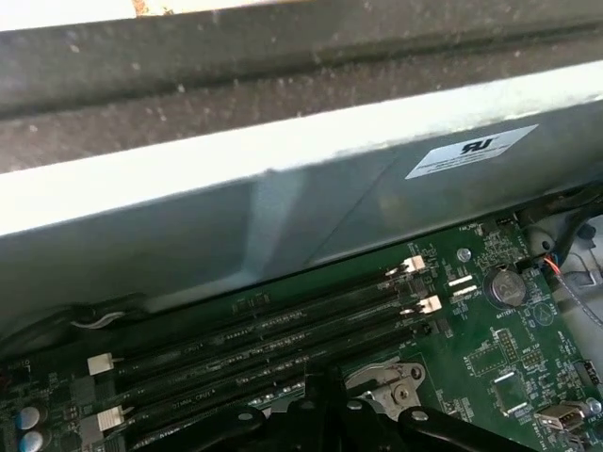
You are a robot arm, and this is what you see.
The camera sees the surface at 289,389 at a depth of 16.8 cm.
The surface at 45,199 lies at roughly 3.1 cm from the camera.
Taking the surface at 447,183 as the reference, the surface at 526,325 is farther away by 8.5 cm.
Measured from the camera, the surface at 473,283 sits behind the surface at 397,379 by 2.8 cm.
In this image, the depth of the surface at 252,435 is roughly 9.4 cm.
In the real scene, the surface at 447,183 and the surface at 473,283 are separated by 10.8 cm, point to point.
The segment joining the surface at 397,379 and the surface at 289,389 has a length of 5.0 cm.
